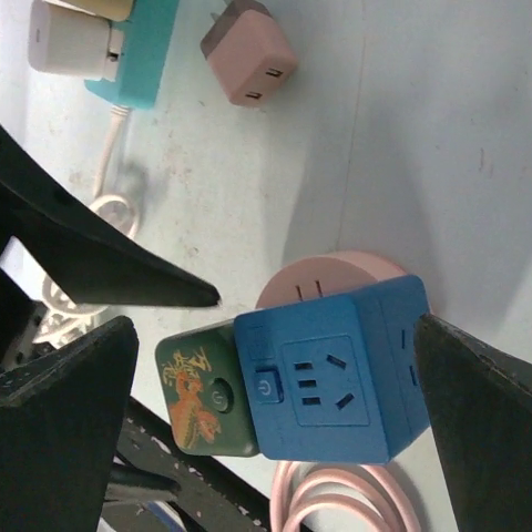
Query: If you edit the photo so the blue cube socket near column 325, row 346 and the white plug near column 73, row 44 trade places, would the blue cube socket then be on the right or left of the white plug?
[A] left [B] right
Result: [A] left
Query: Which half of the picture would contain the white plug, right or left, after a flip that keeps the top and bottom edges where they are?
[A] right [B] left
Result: [A] right
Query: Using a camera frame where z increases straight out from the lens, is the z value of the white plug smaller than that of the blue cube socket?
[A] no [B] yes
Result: [A] no
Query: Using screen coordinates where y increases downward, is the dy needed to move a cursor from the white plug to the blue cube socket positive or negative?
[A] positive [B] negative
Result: [A] positive
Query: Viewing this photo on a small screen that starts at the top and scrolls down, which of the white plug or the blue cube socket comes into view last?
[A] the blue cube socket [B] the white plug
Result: [A] the blue cube socket
